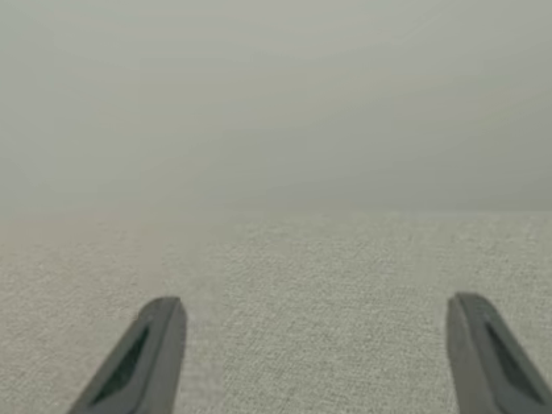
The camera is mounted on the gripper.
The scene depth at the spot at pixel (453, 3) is 22.8 in.
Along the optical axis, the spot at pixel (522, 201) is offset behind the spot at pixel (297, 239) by 9.9 in.
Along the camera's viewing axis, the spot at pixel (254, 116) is 28.7 in out.
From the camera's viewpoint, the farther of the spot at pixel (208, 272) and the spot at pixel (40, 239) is the spot at pixel (40, 239).
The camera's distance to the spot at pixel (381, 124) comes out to 26.1 in.
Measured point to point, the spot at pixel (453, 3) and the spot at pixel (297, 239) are 12.5 in apart.
